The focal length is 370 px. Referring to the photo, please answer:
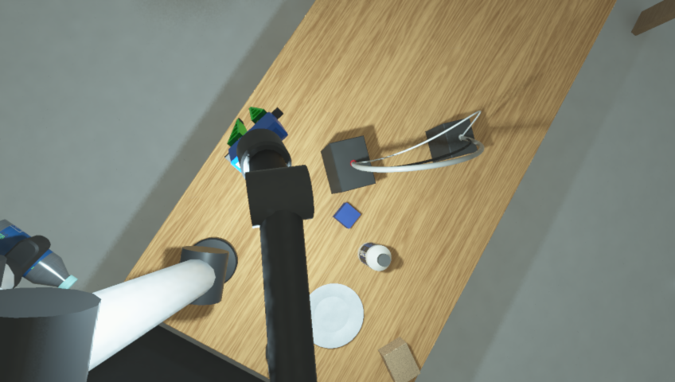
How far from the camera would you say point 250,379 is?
1607 millimetres

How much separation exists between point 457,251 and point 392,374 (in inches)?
14.65

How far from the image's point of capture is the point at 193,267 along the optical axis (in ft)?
2.059

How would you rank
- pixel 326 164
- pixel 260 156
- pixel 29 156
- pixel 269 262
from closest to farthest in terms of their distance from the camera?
pixel 269 262 → pixel 260 156 → pixel 326 164 → pixel 29 156

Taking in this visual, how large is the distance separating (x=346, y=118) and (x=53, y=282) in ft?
2.355

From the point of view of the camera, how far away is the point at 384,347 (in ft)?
3.213

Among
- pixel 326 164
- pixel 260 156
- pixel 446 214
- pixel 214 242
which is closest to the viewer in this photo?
pixel 260 156

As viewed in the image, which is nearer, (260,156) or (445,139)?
(260,156)

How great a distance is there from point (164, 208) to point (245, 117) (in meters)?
0.896

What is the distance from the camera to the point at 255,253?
0.928 metres

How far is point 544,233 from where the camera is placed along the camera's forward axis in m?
2.002

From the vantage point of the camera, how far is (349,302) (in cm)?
96.4

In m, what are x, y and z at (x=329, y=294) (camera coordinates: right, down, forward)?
(-0.020, 0.270, 0.956)

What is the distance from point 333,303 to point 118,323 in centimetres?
64.7

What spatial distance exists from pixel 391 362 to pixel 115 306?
74.4 cm

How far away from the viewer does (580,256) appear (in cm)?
204.3

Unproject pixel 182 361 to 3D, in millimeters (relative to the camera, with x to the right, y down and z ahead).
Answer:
(-596, 658, 1418)

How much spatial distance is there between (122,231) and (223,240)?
0.949m

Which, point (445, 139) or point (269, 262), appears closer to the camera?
point (269, 262)

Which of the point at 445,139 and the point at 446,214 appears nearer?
the point at 445,139

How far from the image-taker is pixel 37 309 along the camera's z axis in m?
0.276

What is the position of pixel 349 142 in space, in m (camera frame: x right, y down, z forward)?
(0.029, -0.113, 0.852)

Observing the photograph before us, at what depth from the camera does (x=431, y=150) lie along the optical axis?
1023 millimetres
